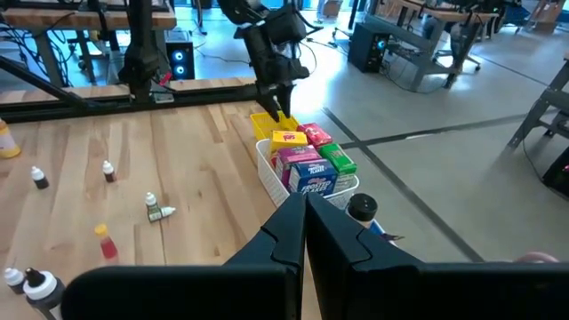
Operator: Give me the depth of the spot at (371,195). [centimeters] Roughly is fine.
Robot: Roughly 188 centimeters.
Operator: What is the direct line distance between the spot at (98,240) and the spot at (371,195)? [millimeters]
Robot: Best guess: 1652 millimeters.
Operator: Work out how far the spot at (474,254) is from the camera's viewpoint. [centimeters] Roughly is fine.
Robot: Roughly 159 centimeters.
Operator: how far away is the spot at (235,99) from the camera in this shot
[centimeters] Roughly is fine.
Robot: I'd say 91 centimeters.
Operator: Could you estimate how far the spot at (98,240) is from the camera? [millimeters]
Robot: 483 millimeters, roughly.
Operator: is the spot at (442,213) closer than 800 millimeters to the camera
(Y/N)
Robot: N
